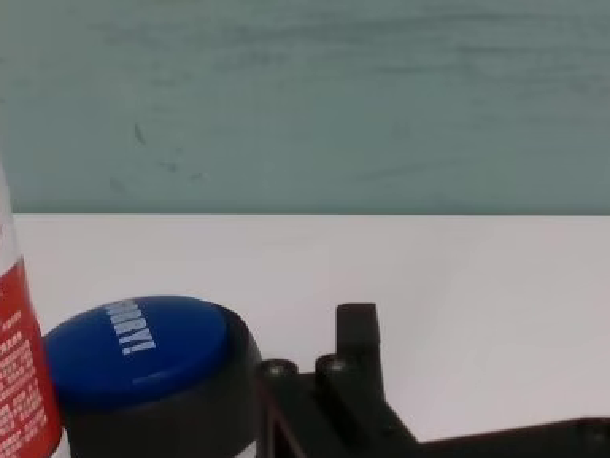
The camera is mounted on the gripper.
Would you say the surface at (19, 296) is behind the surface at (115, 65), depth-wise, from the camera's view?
nope
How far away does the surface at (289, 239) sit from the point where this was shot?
50 cm
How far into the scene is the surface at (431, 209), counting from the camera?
51 cm
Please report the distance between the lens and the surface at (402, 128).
50 cm
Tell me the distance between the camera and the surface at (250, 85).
51 cm
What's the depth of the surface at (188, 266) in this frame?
48 cm
